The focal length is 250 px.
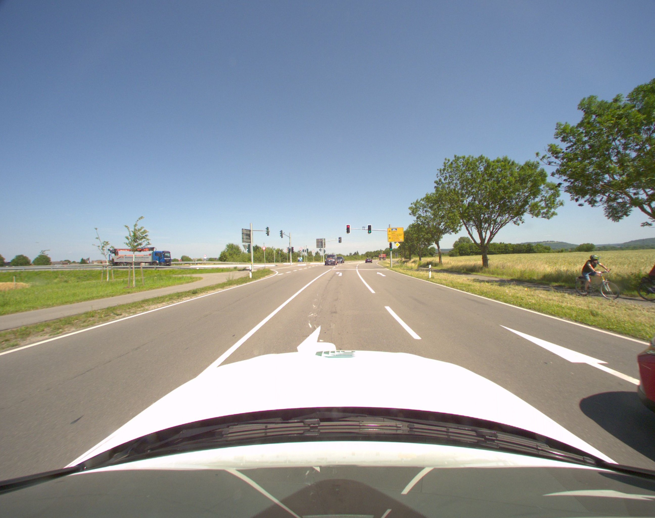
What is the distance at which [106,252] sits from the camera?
23151 millimetres

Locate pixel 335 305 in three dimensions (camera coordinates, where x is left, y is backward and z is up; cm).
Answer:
(-11, -780, -149)

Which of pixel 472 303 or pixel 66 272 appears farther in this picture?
pixel 66 272

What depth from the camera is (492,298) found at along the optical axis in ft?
29.7

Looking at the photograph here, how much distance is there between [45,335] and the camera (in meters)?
5.22

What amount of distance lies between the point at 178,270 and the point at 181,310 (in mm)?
34534

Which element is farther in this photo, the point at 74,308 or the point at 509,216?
the point at 509,216

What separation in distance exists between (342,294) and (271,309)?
3.51m

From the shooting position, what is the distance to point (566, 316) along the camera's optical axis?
6381 mm

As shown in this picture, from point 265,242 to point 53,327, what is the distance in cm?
2454

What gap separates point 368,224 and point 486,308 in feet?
94.2

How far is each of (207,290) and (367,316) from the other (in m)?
9.40

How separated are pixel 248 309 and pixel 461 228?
36.5m

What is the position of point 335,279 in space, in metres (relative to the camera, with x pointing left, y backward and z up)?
(-0.25, -16.50, -1.46)

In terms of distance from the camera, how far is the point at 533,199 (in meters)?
24.4

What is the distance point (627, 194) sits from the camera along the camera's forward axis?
11243 mm

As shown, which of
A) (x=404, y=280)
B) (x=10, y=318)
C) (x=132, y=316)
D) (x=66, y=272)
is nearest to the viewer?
(x=132, y=316)

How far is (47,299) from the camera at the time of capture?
11.9 m

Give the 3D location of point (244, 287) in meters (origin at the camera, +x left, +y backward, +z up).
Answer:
(4.62, -12.99, -1.58)

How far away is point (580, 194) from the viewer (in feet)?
45.8

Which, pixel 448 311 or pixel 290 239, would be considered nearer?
pixel 448 311

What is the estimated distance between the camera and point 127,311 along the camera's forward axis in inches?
295

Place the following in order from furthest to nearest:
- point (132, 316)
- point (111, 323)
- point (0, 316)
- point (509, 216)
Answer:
1. point (509, 216)
2. point (0, 316)
3. point (132, 316)
4. point (111, 323)
